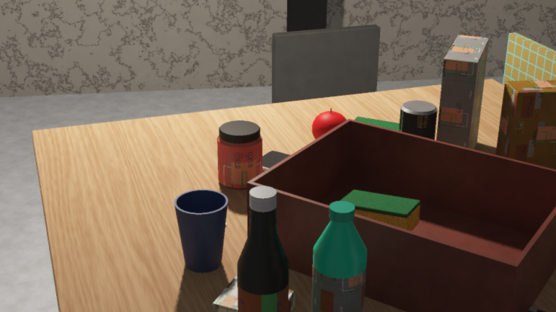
(1) Which is the closer of the two, the spot at (359, 204) or the jar seen at (239, 153)?
Solution: spot at (359, 204)
(2) Tell me how far into the scene the box seen at (462, 91) sits, measured from the camera. (in feet) Leave out the unit.
Solution: 4.6
(3) Given the spot at (245, 288) and the spot at (427, 192), return the one closer to the camera.
Solution: spot at (245, 288)
(4) Please report the distance between the lens and the spot at (186, 242). (in feet) Leave out the unit.
Solution: 3.8
(5) how far apart the spot at (186, 242) and the spot at (433, 115)
(in feet) Leave out the unit.
Solution: 1.7
(6) Depth estimate for the spot at (228, 158), please. (in feet) Leave out the unit.
Solution: 4.5
(7) Could you tell me how far apart the spot at (359, 204) and the box seen at (462, 91) really are (feet)? Leave out the unit.
Solution: 1.1
